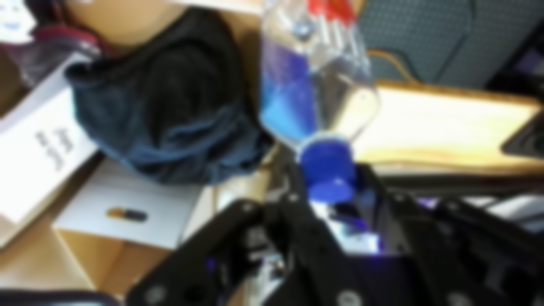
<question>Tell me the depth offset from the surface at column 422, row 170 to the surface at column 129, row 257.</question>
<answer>673 mm.</answer>
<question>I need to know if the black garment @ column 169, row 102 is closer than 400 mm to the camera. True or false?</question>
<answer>False.</answer>
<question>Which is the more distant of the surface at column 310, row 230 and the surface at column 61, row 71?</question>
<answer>The surface at column 61, row 71.</answer>
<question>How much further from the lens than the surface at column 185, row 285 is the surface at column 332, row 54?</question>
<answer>97 mm.</answer>
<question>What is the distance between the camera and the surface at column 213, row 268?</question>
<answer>92 mm.</answer>
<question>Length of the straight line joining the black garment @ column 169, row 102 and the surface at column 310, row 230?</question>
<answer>516 mm.</answer>
